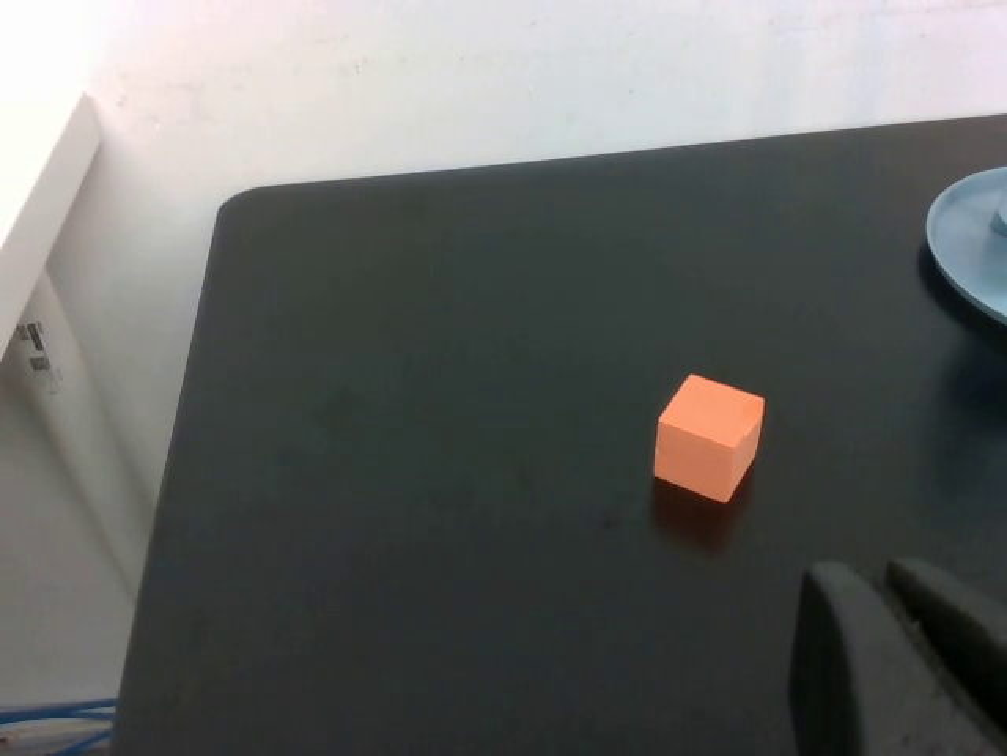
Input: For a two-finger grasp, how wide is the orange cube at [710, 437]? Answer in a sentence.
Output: The span of the orange cube at [710, 437] from edge to edge is 2 in.
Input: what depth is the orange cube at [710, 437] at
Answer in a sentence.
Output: The camera sees the orange cube at [710, 437] at a depth of 16 in.
